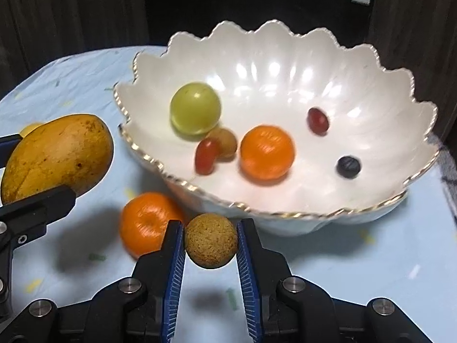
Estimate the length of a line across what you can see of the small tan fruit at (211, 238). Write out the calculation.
True span ≈ 2.2 cm
Edge pixels: (211, 213), (211, 268)
Span in the image = 268 − 213 = 55 px
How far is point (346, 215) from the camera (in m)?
0.15
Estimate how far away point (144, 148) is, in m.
0.22
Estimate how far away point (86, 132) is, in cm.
14.5
